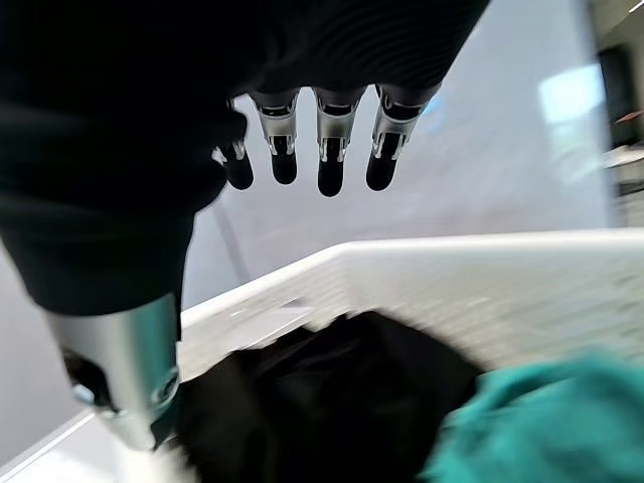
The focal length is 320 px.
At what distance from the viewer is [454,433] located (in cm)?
13.8

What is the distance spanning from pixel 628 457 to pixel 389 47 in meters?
0.15

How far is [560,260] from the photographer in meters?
0.23

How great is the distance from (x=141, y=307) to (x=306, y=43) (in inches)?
2.69

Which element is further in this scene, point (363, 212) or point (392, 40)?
point (363, 212)

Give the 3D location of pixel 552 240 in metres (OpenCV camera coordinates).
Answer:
(0.177, -0.011, 0.229)

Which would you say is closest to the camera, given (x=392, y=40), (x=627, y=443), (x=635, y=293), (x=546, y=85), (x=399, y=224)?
(x=392, y=40)

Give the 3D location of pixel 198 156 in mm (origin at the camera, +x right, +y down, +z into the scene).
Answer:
(-20, -19, 60)

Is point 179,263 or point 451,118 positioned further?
point 451,118

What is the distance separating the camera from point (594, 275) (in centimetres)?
21.6

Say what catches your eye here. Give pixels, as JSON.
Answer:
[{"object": "black garment", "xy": [332, 392]}]

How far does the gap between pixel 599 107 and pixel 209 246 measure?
2.303 ft

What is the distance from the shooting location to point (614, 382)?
11.5 cm

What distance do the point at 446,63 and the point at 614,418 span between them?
12.9cm

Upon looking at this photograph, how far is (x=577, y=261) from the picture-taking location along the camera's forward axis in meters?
0.22

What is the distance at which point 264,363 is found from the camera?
252mm

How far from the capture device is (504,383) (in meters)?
0.14

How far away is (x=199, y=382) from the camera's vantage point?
0.26 metres
